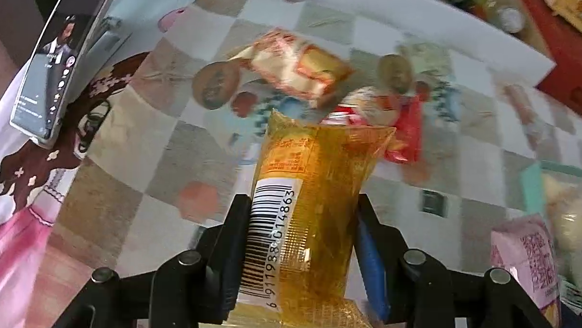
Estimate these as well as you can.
**Sorting objects by depth in ascending order, with depth measured from the camera, which comes last, the cream-and-orange packet @ (300, 65) or the orange-yellow snack packet @ (314, 205)?**
the cream-and-orange packet

**Which of the orange-yellow snack packet @ (314, 205) or the cream-and-orange packet @ (300, 65) could a straight wire from the camera reach only using the longer length?**
the cream-and-orange packet

